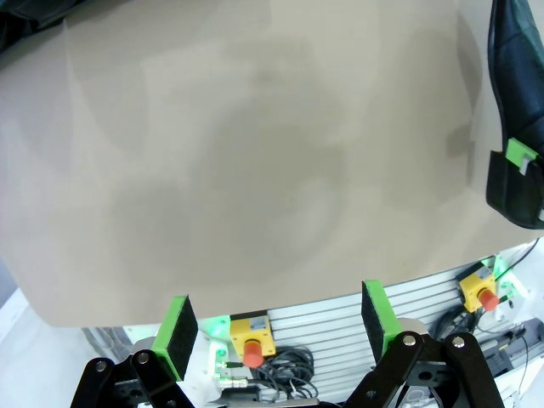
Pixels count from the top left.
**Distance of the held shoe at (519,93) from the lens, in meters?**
0.206 meters.

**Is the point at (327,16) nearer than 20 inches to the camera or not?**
yep

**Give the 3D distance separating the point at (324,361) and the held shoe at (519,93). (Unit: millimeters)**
Around 661 millimeters, point to point.

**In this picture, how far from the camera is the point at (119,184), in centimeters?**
Close to 32.0 centimeters.

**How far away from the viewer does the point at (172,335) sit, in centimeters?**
It's about 10.9 centimeters away.

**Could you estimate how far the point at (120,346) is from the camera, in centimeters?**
Close to 157.8 centimeters.

